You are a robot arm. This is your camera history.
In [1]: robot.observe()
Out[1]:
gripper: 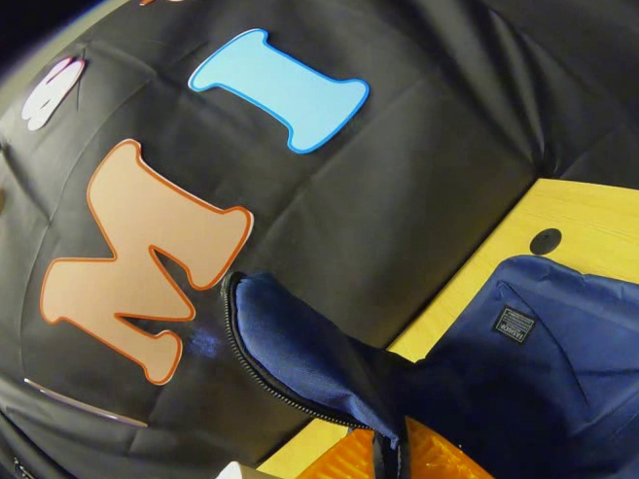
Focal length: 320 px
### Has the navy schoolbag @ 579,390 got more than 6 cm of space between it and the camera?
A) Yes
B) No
A

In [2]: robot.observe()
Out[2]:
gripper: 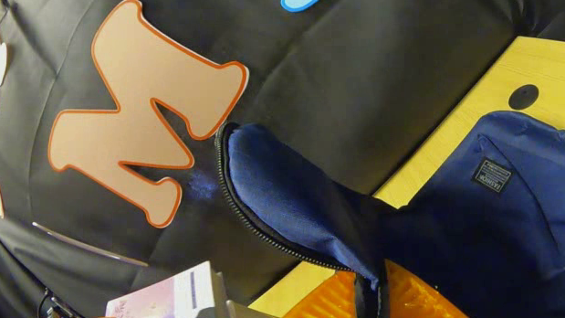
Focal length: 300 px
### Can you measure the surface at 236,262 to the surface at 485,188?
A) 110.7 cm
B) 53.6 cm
B

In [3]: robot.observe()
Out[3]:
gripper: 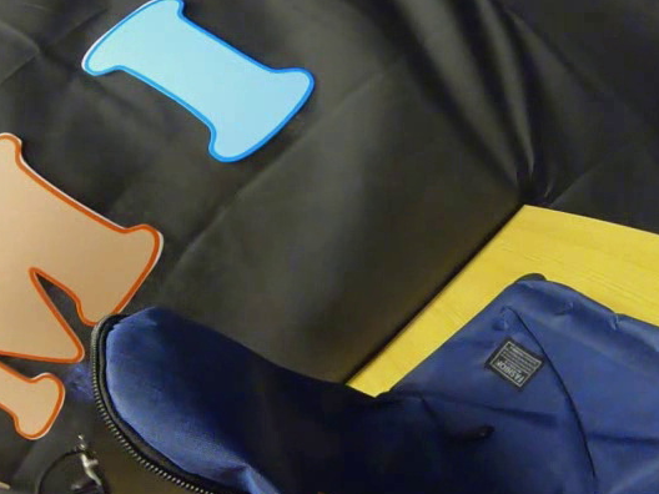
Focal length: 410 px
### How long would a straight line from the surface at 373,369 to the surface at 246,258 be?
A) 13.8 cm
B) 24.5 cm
B

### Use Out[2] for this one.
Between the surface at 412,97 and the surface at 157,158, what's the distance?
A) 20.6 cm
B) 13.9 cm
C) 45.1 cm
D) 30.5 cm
C

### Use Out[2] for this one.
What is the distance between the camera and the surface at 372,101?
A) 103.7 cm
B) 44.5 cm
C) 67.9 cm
B

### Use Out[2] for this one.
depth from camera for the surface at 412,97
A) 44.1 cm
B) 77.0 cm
A

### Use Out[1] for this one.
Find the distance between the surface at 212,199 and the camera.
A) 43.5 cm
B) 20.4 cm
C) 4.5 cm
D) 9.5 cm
A

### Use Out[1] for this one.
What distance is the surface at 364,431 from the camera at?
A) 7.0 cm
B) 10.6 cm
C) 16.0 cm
B

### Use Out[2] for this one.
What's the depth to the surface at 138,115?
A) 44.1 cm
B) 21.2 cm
A

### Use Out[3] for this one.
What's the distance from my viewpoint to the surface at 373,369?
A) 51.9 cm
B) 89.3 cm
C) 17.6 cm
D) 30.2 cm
A

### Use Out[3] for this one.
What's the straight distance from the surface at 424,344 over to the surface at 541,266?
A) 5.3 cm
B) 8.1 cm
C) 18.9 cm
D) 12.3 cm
C

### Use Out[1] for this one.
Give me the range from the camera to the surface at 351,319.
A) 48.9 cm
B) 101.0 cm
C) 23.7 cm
A

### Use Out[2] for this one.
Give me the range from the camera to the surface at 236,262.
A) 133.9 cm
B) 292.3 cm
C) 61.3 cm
C

